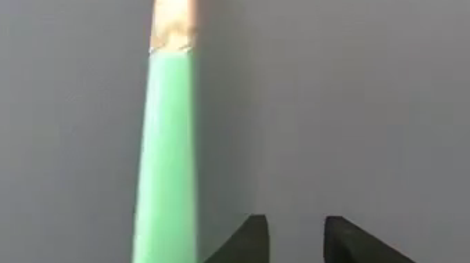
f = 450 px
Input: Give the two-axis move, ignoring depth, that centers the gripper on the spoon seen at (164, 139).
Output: Shift 1.4 inches left and 0.7 inches up.
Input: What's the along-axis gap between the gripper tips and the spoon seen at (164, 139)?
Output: 0.8 inches forward.
